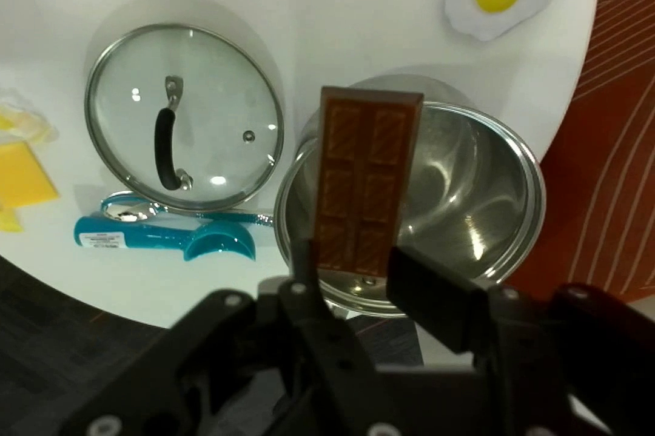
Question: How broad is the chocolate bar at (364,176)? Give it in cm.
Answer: About 3.2 centimeters across.

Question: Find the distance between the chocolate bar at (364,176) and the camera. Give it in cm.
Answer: I'd estimate 16.2 centimeters.

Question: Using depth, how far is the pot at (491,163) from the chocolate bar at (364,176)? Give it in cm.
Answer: About 23.4 centimeters.

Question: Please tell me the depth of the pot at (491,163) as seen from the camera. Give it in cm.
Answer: I'd say 34.9 centimeters.

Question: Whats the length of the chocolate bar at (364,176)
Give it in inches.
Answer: It measures roughly 2.7 inches.

